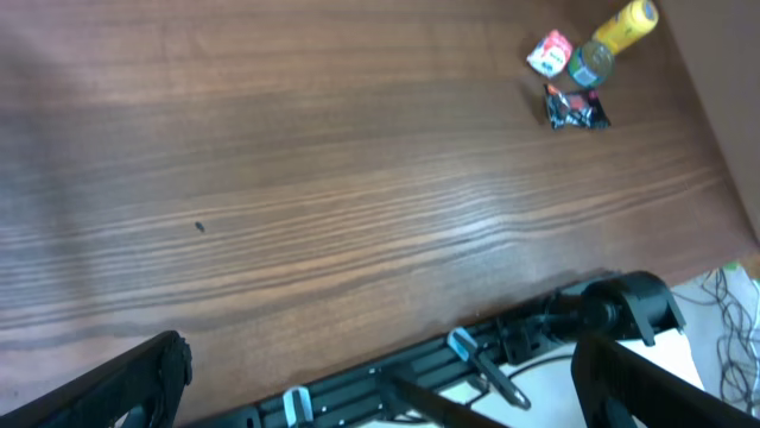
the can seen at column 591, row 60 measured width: 7.9 cm
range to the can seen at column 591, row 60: 65.1 cm
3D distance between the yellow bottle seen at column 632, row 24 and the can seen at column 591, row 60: 8.8 cm
